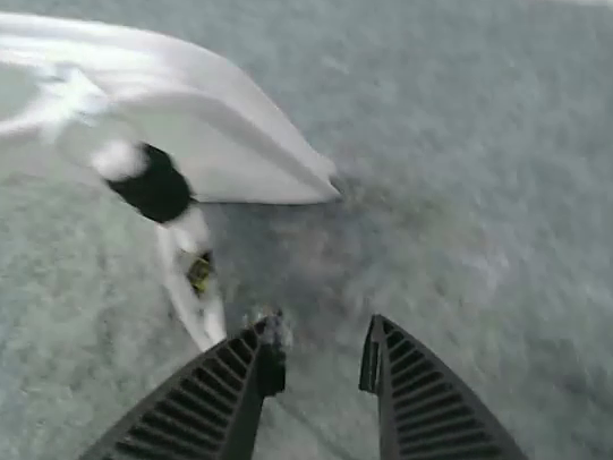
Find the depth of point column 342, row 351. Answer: 286 mm
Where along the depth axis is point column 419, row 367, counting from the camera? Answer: 112 mm
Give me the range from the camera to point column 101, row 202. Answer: 359 mm
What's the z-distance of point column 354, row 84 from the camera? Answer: 420 mm
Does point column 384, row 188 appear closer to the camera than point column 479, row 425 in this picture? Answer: No
